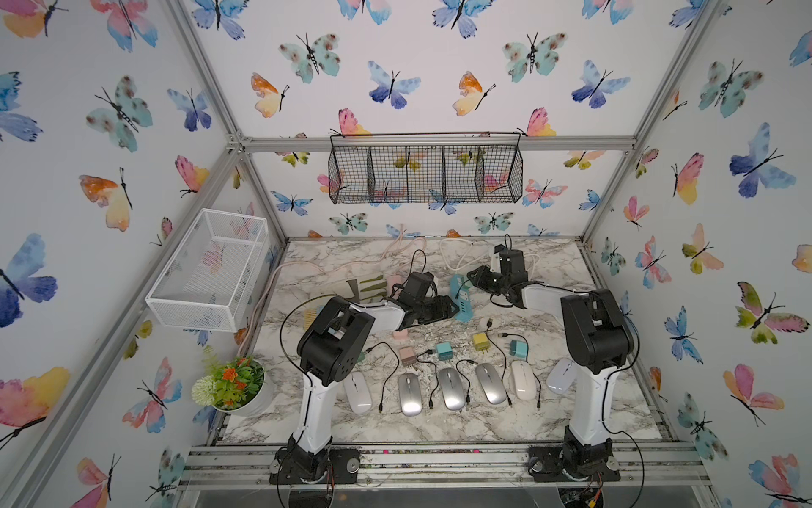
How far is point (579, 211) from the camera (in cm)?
117.5
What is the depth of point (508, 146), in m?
0.942
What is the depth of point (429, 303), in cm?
89.6
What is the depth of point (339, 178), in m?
1.028
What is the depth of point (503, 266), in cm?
85.8
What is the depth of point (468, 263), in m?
1.143
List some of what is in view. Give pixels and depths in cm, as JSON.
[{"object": "white wireless mouse", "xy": [358, 388], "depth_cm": 85.5}, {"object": "black cable middle mouse", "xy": [468, 399], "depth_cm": 85.2}, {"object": "teal charger plug", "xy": [445, 351], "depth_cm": 92.5}, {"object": "black charging cable white mouse", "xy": [368, 350], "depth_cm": 94.1}, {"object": "lavender mouse", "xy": [563, 372], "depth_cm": 88.1}, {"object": "black charging cable silver mouse", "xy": [429, 352], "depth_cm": 94.0}]
